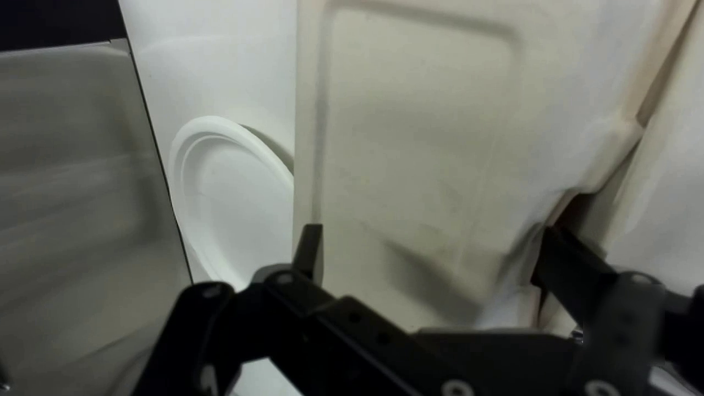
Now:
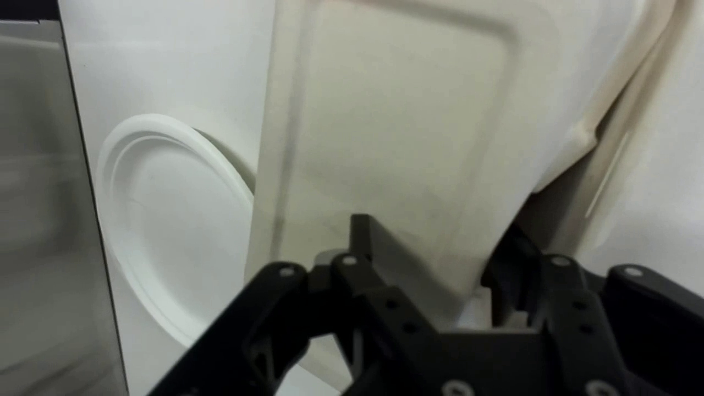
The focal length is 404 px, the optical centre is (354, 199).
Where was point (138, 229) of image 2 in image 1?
[207, 218]
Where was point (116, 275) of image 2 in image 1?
[193, 259]
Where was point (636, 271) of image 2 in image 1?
on the gripper
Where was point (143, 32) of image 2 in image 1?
[196, 39]
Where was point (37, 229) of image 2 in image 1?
[125, 221]
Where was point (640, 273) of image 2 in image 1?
on the gripper
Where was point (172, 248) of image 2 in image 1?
[237, 236]
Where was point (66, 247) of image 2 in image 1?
[150, 236]
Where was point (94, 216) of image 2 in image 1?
[170, 207]
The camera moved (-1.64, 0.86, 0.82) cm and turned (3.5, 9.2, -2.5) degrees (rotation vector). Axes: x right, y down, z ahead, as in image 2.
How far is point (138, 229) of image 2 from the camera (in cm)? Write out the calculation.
In image 1: (207, 218)
Lens distortion: small
Without the rotation = (207, 218) rotated by (-3.5, -9.2, 2.5) degrees = (126, 237)
Disparity in x = 126 - 138 = -12 px
Pixels from centre = 126 - 354 = -228 px
Depth = (focal length * move right - pixels from centre * move ahead) / disparity = (404 * (-1.64) - (-228) * 0.82) / (-12) = (-662.56 - (-186.96)) / (-12) = -475.6 / (-12) = 39.6 cm
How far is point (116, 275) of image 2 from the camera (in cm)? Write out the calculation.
In image 1: (193, 259)
Lens distortion: small
Without the rotation = (193, 259) rotated by (-3.5, -9.2, 2.5) degrees = (106, 281)
Disparity in x = 106 - 116 = -10 px
Pixels from centre = 106 - 354 = -248 px
Depth = (focal length * move right - pixels from centre * move ahead) / disparity = (404 * (-1.64) - (-248) * 0.82) / (-10) = (-662.56 - (-203.36)) / (-10) = -459.2 / (-10) = 45.9 cm
